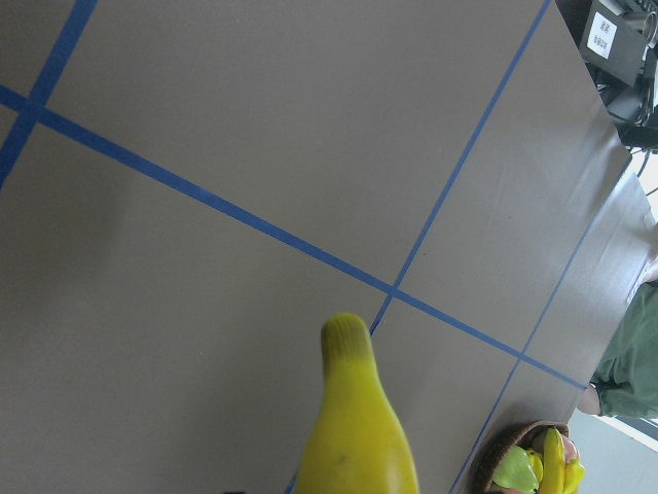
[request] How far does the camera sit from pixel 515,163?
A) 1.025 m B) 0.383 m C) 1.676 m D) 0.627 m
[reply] D
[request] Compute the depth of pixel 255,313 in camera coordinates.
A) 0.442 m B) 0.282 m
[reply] A
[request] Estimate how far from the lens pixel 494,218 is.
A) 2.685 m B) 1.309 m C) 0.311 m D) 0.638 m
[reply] D
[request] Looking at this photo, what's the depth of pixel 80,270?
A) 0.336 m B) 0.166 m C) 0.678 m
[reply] A
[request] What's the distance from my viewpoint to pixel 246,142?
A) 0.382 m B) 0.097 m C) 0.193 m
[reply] A
